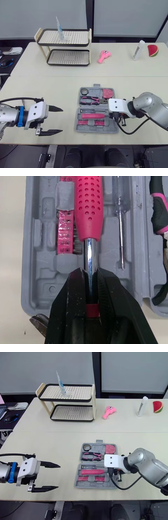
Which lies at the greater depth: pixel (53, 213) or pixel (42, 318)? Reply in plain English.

Probably pixel (53, 213).

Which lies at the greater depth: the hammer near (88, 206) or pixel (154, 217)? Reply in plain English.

Probably pixel (154, 217).

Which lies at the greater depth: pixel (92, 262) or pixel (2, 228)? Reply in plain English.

Probably pixel (2, 228).

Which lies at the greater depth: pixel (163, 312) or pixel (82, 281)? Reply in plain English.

Probably pixel (163, 312).

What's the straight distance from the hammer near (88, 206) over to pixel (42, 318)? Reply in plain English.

Straight line: 85 mm.

